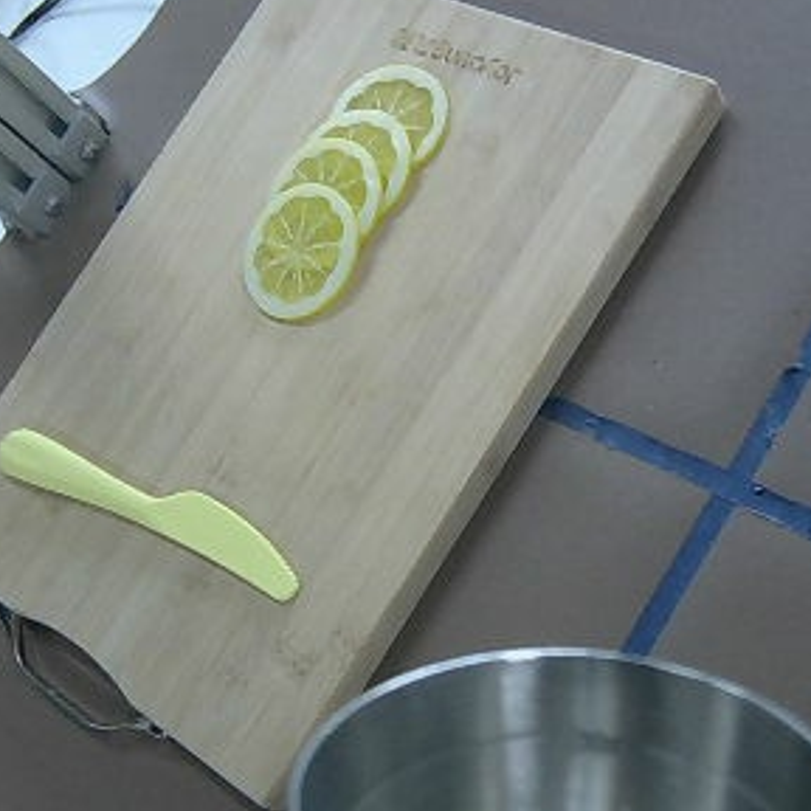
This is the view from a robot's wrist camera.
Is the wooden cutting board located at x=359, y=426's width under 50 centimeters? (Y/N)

Y.

